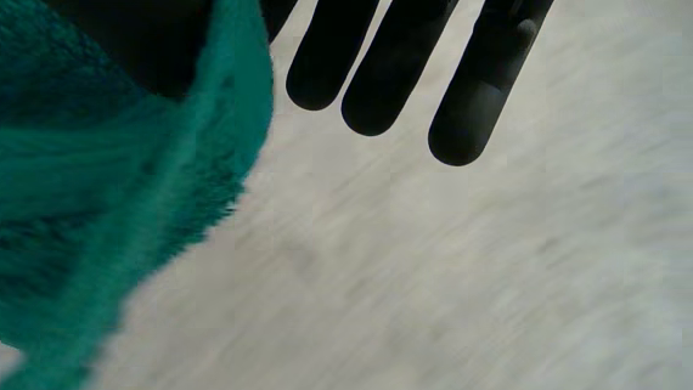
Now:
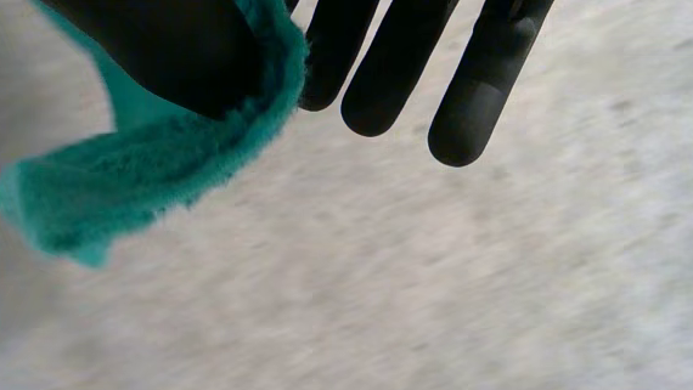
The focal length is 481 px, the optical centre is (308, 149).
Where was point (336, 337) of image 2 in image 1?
out of view
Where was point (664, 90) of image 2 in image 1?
[573, 232]
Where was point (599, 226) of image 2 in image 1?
[540, 382]
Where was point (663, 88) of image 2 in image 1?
[571, 230]
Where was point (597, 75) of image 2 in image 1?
[511, 224]
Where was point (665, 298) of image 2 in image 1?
out of view
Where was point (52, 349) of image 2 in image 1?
out of view
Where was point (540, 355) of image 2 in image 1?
out of view
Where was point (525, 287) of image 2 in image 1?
out of view
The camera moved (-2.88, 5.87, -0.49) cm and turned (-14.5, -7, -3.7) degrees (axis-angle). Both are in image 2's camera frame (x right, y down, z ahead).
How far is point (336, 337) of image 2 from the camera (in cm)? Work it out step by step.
In image 1: out of view, so can't triangulate
Estimated depth ≈ 54.6 cm
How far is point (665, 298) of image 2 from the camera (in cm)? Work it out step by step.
In image 1: out of view, so can't triangulate
Estimated depth ≈ 61.9 cm
